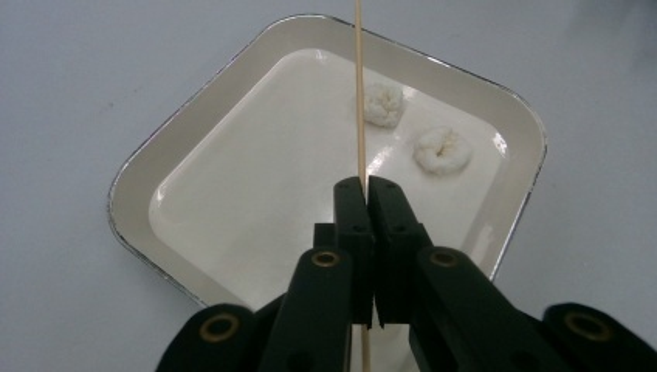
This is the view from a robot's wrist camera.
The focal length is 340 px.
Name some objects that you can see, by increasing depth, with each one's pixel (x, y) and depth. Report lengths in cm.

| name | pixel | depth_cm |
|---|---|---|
| white cotton ball | [442, 151] | 15.3 |
| white metal tray | [225, 199] | 15.4 |
| white cotton ball | [383, 104] | 16.3 |

